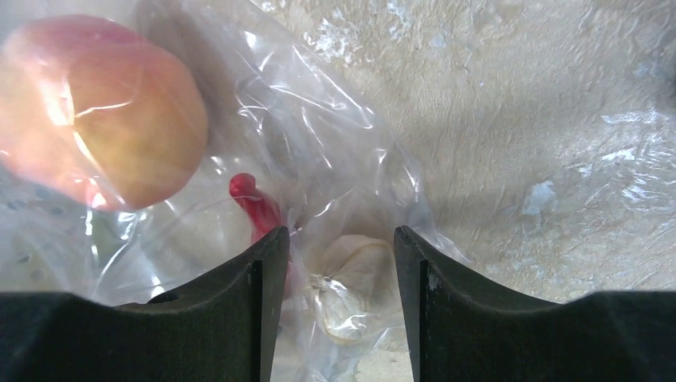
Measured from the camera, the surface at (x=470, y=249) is 15.3cm away.
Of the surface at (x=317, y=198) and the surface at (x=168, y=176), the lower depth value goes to the surface at (x=168, y=176).
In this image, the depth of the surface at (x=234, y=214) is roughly 18.9cm.
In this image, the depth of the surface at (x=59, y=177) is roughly 12.8cm.
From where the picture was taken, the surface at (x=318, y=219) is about 16.7cm away.
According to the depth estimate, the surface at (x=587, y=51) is 10.5cm from the camera.
